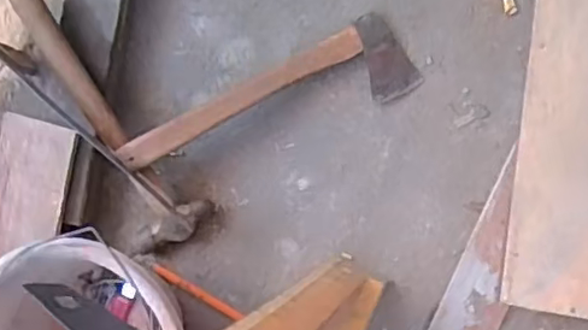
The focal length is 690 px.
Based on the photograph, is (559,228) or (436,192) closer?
(559,228)

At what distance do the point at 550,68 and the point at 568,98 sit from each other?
0.118 feet

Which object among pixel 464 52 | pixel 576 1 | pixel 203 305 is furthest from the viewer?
pixel 203 305

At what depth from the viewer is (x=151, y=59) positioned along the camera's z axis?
0.836 m

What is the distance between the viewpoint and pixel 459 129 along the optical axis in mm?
794

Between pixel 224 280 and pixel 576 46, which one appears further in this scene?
pixel 224 280

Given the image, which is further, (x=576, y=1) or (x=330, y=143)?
(x=330, y=143)

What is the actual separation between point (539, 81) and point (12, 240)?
2.041ft

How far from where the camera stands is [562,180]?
27.46 inches

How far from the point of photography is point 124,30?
32.37 inches

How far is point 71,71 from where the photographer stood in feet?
2.553

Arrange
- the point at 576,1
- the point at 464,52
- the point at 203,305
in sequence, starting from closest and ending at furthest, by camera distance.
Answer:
the point at 576,1 < the point at 464,52 < the point at 203,305

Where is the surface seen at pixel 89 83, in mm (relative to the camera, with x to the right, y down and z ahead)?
(-231, -92, 786)

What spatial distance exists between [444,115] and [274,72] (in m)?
0.201

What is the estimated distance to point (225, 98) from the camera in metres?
0.802

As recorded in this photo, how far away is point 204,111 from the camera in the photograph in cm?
79.8

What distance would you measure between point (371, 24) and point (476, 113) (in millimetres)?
156

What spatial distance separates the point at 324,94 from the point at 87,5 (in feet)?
0.949

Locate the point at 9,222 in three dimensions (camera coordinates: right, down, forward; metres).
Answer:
(-0.338, 0.068, 0.826)

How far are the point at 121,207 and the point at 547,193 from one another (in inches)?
19.85

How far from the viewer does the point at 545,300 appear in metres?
0.716

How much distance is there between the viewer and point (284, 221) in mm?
829

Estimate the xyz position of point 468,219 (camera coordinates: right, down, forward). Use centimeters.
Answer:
(20.0, 6.3, 79.6)
